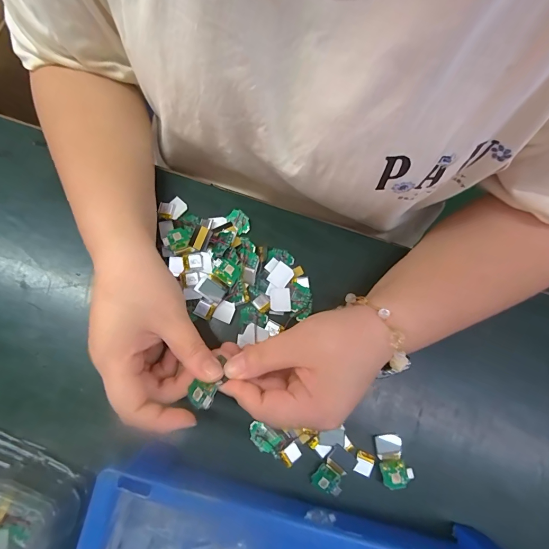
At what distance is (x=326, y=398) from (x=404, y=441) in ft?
0.42

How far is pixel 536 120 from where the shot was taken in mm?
202

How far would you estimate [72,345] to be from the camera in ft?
0.96

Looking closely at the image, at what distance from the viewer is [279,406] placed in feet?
0.72

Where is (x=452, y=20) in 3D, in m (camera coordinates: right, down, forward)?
(0.082, -0.118, 0.163)

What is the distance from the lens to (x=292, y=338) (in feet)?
0.78

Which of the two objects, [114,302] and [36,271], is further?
[36,271]

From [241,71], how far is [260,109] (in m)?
0.03

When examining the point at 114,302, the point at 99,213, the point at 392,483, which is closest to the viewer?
the point at 114,302

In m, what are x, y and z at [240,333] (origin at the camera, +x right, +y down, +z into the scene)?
(-0.032, 0.053, 0.307)

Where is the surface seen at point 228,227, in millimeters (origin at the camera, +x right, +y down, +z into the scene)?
(-46, -45, 328)

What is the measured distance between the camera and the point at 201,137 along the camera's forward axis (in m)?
0.26

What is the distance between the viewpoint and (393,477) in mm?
287

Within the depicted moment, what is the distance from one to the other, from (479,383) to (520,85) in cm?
24.4

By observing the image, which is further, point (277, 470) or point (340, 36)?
point (277, 470)

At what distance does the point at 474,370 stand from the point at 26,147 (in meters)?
0.49

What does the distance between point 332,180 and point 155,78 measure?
144 millimetres

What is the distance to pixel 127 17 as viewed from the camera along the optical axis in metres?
0.22

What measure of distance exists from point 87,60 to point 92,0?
50mm

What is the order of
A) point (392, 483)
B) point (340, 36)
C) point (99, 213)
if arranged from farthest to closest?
point (392, 483)
point (99, 213)
point (340, 36)

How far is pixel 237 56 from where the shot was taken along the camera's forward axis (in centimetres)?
19.4

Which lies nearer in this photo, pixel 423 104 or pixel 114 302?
pixel 423 104

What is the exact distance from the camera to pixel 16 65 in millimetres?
429
